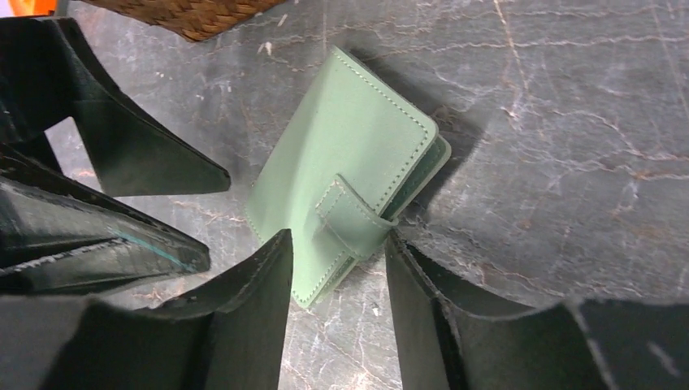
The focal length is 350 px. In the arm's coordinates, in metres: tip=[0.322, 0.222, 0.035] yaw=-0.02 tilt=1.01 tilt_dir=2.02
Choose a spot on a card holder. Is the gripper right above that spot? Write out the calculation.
Card holder: pixel (360, 153)
Spot straight below the gripper: (339, 235)
Offset right in the picture: about 0.009 m
Offset up in the picture: about 0.034 m
Picture right, in the arm's axes = (cos(yaw), sin(yaw)) = (cos(-0.02), sin(-0.02)) = (1.000, -0.020)
Picture up, in the arm's axes = (-sin(yaw), cos(yaw)) = (0.020, 1.000)
Move = offset right * picture right + offset up * picture up = 0.009 * (1.000, -0.020) + 0.034 * (0.020, 1.000) = (0.010, 0.034) m
Target = tip + move = (0.322, 0.222) + (0.010, 0.034) = (0.332, 0.256) m
Distance to move = sqrt(0.010^2 + 0.034^2) = 0.035 m
Lined up (within 0.02 m)? 0.035 >= 0.02, so no
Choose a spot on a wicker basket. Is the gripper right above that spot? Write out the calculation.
Wicker basket: pixel (197, 18)
Spot straight below the gripper: (339, 235)
Offset right in the picture: about -0.106 m
Offset up in the picture: about 0.121 m
Picture right, in the arm's axes = (cos(yaw), sin(yaw)) = (cos(-0.02), sin(-0.02)) = (1.000, -0.020)
Picture up, in the arm's axes = (-sin(yaw), cos(yaw)) = (0.020, 1.000)
Move = offset right * picture right + offset up * picture up = -0.106 * (1.000, -0.020) + 0.121 * (0.020, 1.000) = (-0.104, 0.123) m
Target = tip + move = (0.322, 0.222) + (-0.104, 0.123) = (0.218, 0.345) m
Distance to move = sqrt((-0.104)^2 + 0.123^2) = 0.161 m
Lined up (within 0.02 m)? 0.161 >= 0.02, so no
